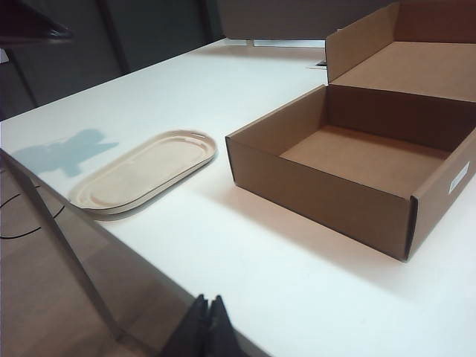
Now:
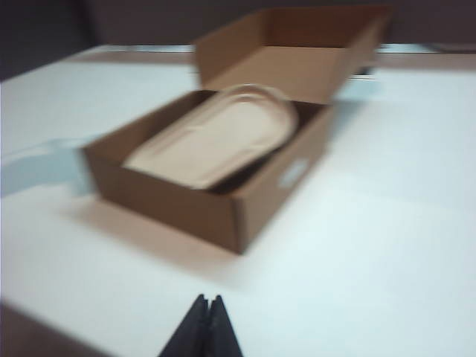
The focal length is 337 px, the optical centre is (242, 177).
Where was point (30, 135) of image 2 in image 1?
[160, 121]
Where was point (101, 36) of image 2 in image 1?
[221, 31]
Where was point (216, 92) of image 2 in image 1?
[344, 88]
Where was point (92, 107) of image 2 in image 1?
[213, 98]
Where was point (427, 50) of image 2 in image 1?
out of view
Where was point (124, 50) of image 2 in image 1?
[241, 44]
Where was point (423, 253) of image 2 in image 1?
out of view
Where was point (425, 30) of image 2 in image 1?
out of view
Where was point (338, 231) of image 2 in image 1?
out of view
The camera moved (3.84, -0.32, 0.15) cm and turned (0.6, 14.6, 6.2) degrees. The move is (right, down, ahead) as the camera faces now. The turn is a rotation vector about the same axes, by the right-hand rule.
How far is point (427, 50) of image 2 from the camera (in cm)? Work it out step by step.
In image 1: out of view, so can't triangulate
Depth ≈ 67.7 cm
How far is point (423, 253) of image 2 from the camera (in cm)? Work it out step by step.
In image 1: out of view, so can't triangulate
Depth ≈ 27.3 cm
